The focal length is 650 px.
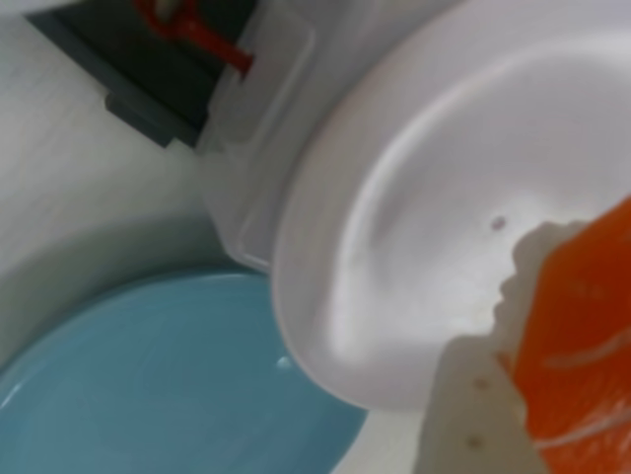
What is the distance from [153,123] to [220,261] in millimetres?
64

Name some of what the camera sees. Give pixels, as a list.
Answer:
- round white plate (444, 197)
- blue dish (159, 385)
- sushi (583, 336)

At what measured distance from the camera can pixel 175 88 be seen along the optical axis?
19.3 centimetres

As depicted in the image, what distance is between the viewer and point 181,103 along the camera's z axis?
197 millimetres

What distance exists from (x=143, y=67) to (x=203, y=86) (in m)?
0.019

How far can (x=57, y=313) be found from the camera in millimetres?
223

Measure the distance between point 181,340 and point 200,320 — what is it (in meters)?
0.011

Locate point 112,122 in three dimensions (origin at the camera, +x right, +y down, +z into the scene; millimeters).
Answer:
(-70, -35, 198)

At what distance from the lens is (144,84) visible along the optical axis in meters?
0.189

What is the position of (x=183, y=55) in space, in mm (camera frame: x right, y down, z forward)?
(-46, -53, 190)

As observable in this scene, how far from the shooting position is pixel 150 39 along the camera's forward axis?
183 millimetres

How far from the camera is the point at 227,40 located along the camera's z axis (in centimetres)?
18.8

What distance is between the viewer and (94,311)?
0.727 feet

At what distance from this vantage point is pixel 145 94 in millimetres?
188
